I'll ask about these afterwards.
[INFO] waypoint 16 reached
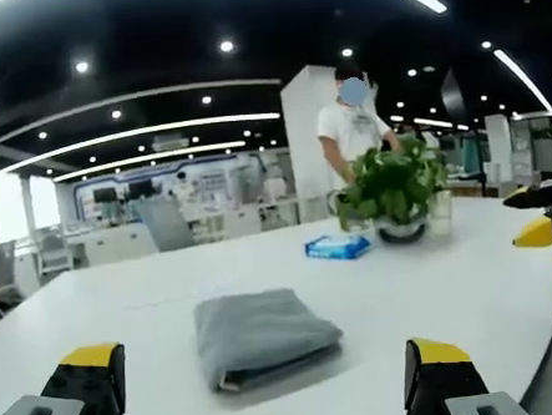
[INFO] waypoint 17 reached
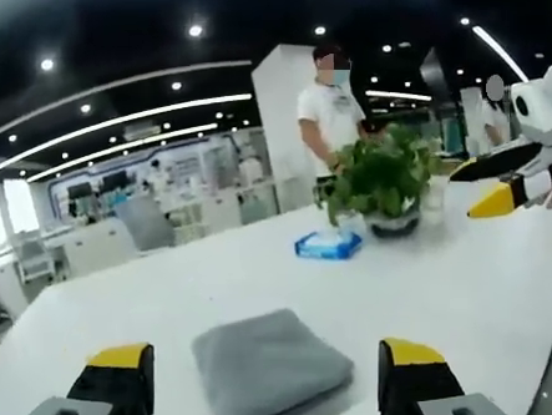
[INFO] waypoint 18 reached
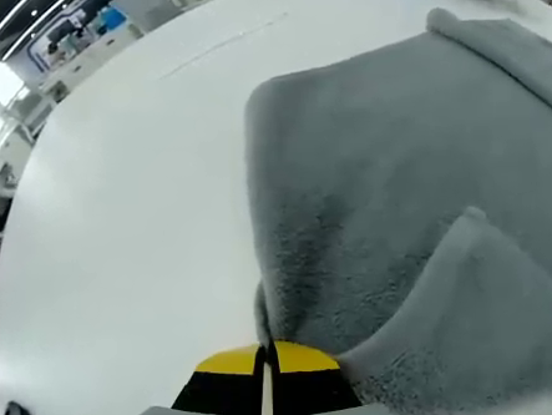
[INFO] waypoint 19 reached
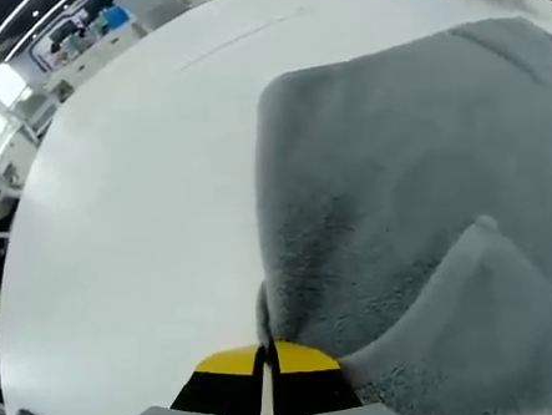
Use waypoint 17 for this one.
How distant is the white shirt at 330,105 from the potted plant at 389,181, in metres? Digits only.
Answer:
1.156
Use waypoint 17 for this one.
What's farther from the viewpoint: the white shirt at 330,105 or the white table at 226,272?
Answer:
white shirt
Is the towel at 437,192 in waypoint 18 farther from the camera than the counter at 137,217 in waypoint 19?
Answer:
No
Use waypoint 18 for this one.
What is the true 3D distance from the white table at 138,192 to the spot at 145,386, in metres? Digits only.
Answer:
0.163
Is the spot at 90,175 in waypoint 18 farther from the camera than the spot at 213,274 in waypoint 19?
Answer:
Yes
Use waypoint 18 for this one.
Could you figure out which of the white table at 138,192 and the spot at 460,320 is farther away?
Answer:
white table at 138,192
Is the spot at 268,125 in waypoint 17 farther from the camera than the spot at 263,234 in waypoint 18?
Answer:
Yes
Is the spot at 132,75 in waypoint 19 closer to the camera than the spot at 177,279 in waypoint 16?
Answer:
Yes
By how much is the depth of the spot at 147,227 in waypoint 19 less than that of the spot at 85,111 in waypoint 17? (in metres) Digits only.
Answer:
3.395
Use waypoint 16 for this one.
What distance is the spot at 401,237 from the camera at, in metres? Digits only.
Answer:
0.714
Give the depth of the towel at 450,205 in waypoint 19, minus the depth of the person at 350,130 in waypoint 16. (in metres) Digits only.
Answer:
-1.583
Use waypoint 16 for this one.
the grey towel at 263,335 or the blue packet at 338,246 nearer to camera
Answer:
grey towel
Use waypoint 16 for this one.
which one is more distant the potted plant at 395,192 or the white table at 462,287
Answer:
potted plant
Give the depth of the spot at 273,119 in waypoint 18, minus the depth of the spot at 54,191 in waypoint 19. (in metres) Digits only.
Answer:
-0.118
